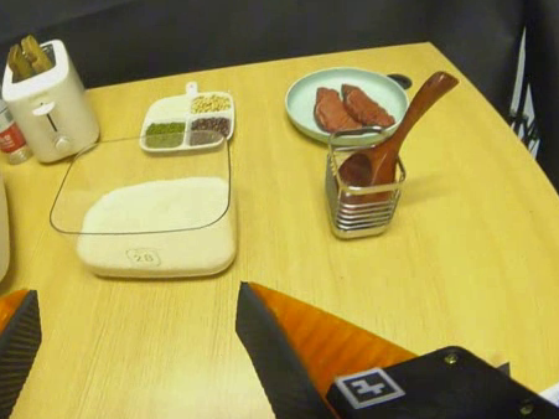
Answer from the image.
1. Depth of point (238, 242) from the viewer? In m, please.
0.467 meters.
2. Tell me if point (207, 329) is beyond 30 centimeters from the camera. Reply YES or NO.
YES.
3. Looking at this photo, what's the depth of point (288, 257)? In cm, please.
44.8 centimeters.
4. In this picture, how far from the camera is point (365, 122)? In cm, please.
56.6 centimeters.
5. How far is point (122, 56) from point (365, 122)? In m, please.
0.556 meters.
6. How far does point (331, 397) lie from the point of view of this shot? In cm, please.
9.1 centimeters.
